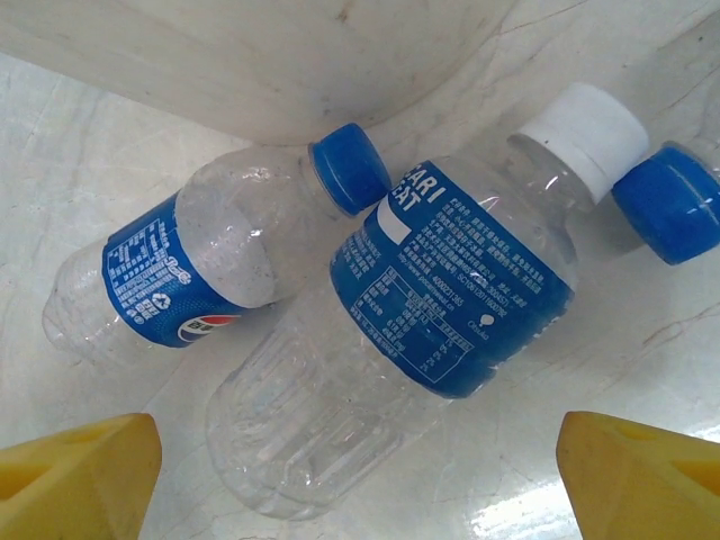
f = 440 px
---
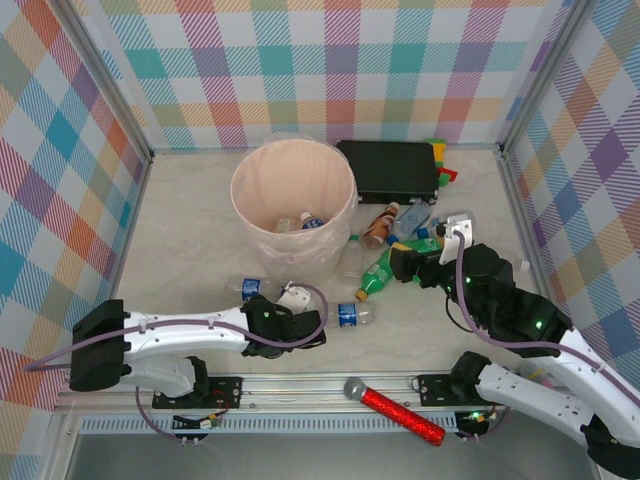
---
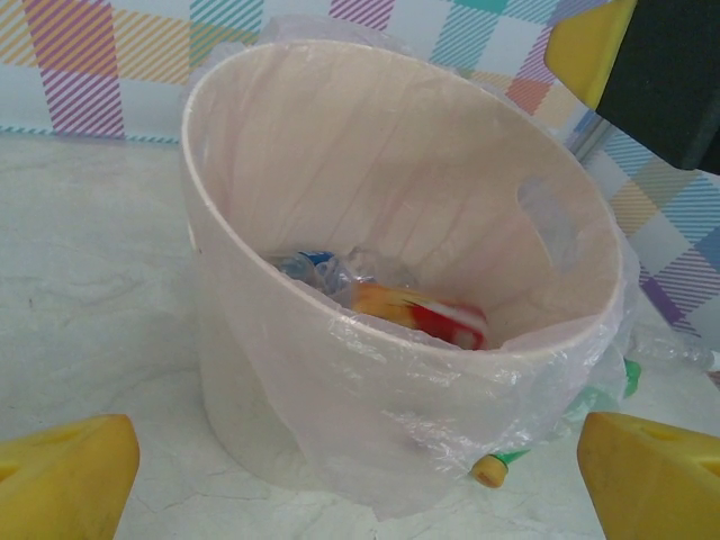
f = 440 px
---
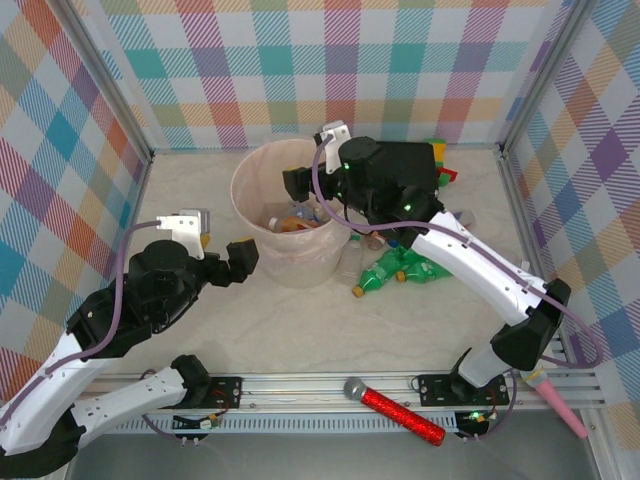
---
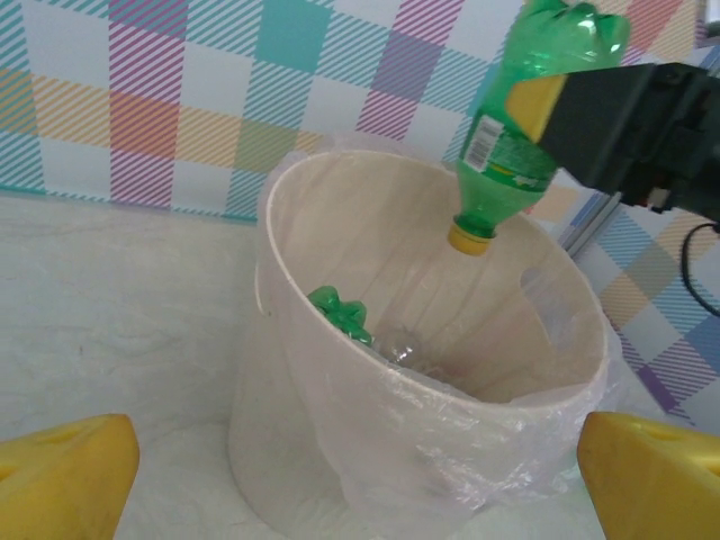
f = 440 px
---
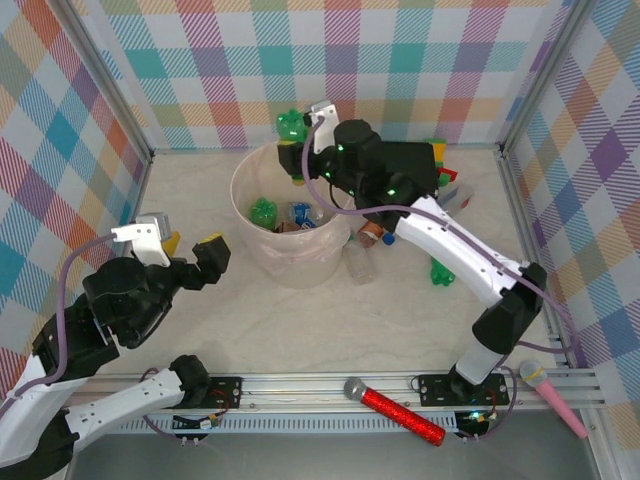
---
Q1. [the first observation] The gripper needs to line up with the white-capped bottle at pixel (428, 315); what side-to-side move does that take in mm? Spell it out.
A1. right eighteen millimetres

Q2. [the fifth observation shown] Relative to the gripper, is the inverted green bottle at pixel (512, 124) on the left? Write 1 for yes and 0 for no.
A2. 0

